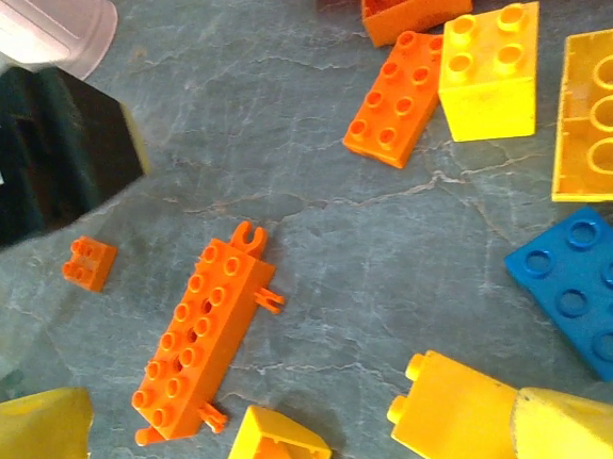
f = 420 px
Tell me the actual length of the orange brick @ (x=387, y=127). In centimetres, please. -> 6.2
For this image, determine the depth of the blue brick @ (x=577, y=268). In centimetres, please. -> 13.4
